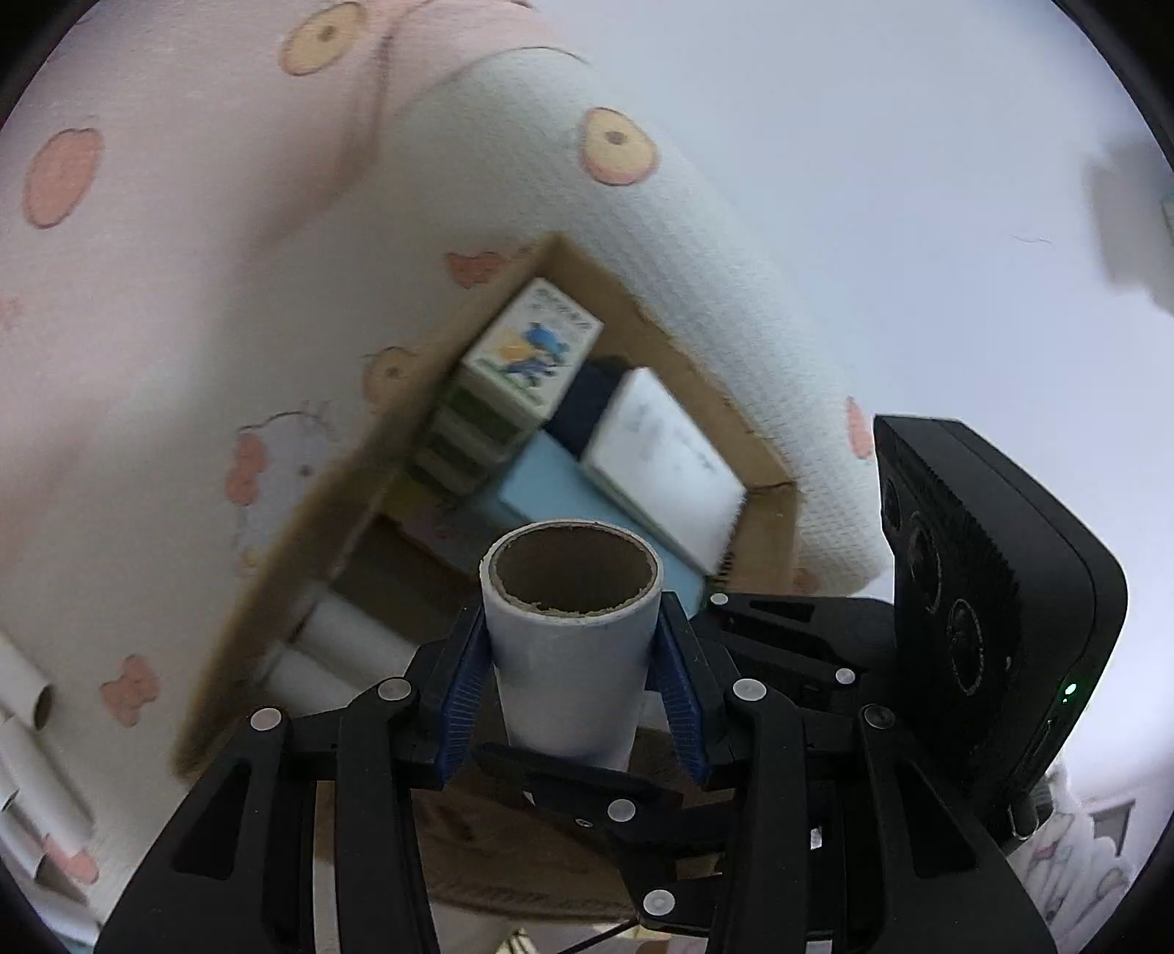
If the picture were reflected across its vertical centre line, is the white cardboard tube at [352, 643] then to the right or left of the white paper tube at [572, 591]?
right
A bar sliding in from the right side of the image would reach which one last, the white paper tube at [572, 591] or the white cardboard tube at [352, 643]?
the white cardboard tube
If a background remover erased everything farther away than the nearer of the white cardboard tube at [352, 643] and the white paper tube at [572, 591], would the white cardboard tube at [352, 643] survive?
no
